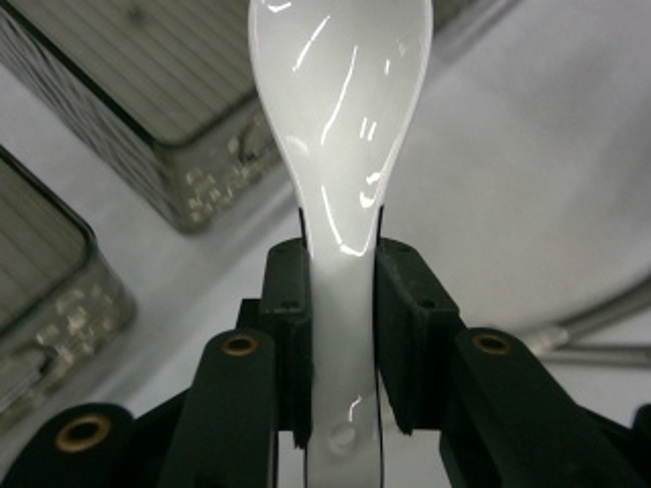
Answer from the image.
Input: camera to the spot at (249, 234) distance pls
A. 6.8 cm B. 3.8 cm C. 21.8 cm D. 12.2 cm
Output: C.
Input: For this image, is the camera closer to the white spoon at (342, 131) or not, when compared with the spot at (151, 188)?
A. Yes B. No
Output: A.
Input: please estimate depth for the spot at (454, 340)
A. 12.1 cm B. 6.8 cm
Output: B.
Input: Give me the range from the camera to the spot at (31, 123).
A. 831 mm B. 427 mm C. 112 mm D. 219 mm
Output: D.
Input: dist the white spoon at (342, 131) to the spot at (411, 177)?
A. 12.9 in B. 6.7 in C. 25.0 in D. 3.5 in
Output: B.
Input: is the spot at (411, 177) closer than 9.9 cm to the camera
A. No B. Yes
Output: A.
